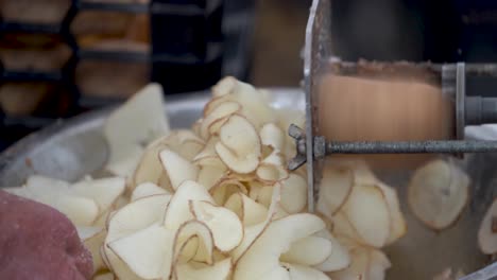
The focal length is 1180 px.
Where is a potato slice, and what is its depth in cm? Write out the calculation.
Pixel: (135, 128)
Edge pixels: (110, 171), (158, 84)
Size in pixels = sqrt((158 - 110)^2 + (171 - 84)^2) = 99 px
True size: about 6.5 cm
Distance = focal length * true size / size in pixels = 1180 * 6.5 / 99 = 77.5 cm
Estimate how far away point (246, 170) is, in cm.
64.1
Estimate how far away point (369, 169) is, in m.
0.69
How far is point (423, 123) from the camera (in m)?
0.65
